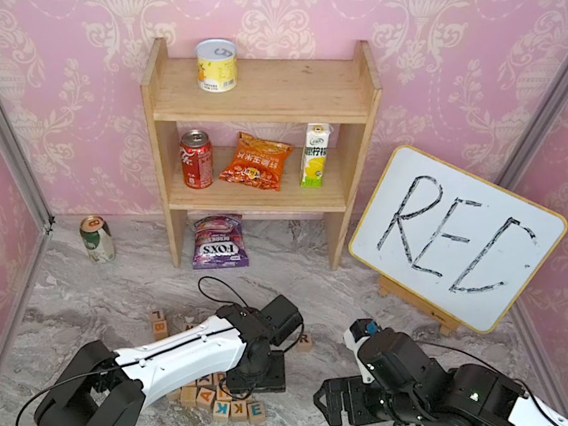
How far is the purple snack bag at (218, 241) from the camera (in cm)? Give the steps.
Edge pixels: (194, 243), (243, 239)
Real size ≈ 12.3 cm
Size in pixels = sqrt((243 - 194)^2 + (243 - 239)^2) = 49 px
Focal length ≈ 460 px
Distance from the camera = focal length * real size / size in pixels = 460 * 12.3 / 49 = 115.5 cm
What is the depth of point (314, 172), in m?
0.956
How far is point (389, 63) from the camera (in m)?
0.931
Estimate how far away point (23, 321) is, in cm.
103.8
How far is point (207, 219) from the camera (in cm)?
118.4
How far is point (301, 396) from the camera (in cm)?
91.8
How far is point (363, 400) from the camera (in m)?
0.653
